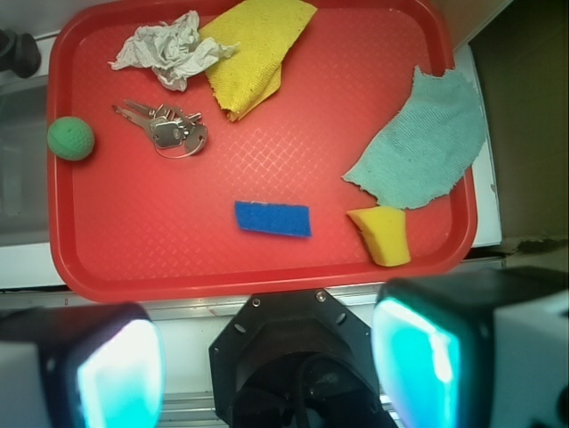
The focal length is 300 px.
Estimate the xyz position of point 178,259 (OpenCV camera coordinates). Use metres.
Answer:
(-0.086, 0.038, 0.274)

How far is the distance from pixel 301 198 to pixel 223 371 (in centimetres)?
17.1

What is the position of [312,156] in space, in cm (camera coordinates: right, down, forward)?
(3.9, -5.8, 27.7)

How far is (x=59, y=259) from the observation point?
261 mm

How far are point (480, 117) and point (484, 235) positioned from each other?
0.117 m

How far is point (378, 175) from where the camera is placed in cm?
27.2

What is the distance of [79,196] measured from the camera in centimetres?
27.3

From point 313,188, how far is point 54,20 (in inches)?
12.48

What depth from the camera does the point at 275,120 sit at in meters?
0.277

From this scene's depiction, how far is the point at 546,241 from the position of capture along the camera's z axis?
23.7 centimetres

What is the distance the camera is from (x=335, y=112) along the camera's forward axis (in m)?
0.278

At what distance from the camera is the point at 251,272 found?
0.275 meters

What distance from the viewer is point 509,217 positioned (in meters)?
0.277

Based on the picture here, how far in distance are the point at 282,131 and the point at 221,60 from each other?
0.082 metres

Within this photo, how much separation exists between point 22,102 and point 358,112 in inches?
13.58

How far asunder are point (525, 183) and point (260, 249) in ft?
0.834

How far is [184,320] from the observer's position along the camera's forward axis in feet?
0.894

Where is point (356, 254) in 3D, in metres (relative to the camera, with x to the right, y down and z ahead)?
(0.081, 0.034, 0.276)
